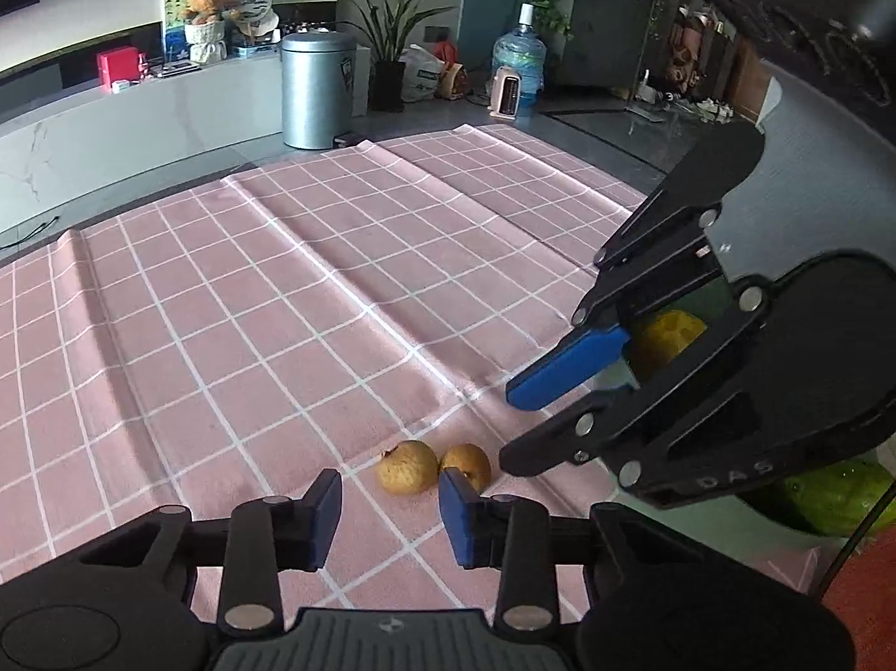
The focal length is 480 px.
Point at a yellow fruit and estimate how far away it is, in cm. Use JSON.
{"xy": [407, 468], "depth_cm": 20.7}
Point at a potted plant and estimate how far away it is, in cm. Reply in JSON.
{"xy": [386, 24], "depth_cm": 159.3}
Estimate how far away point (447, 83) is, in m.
1.973
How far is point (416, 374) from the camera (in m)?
0.274
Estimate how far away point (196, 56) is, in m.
1.281
